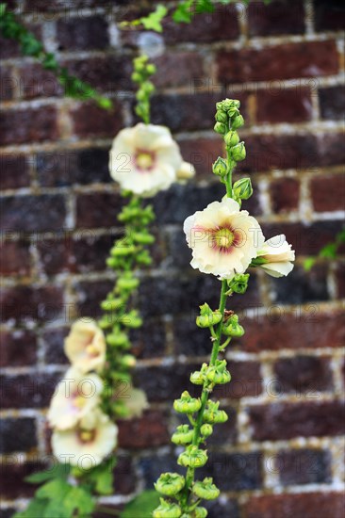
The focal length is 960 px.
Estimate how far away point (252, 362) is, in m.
1.638
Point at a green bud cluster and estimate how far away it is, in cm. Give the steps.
Pixel: (143, 86)
Edge pixels: (142, 55), (146, 123)
Size in the image = √((146 − 142)² + (123 − 55)²) = 68 px
Real size ≈ 11.0 cm
Distance = focal length × real size / size in the image = 960 × 11.0 / 68 = 155.3 cm
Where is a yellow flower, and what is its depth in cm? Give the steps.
Pixel: (222, 238)
Edge pixels: (203, 210), (245, 270)
Size in the image = √((245 − 203)² + (270 − 210)²) = 73 px
Real size ≈ 8.8 cm
Distance = focal length × real size / size in the image = 960 × 8.8 / 73 = 115.7 cm
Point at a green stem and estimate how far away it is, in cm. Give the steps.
Pixel: (206, 388)
Edge pixels: (186, 505), (225, 281)
Size in the image = √((225 − 186)² + (505 − 281)²) = 227 px
Real size ≈ 27.7 cm
Distance = focal length × real size / size in the image = 960 × 27.7 / 227 = 117.1 cm
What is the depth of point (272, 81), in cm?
165.1
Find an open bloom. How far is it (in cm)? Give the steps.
Pixel: (146, 159)
Edge pixels: (111, 150), (190, 171)
Size in the image = √((190 − 111)² + (171 − 150)²) = 82 px
Real size ≈ 13.0 cm
Distance = focal length × real size / size in the image = 960 × 13.0 / 82 = 152.2 cm
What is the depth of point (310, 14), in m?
1.648
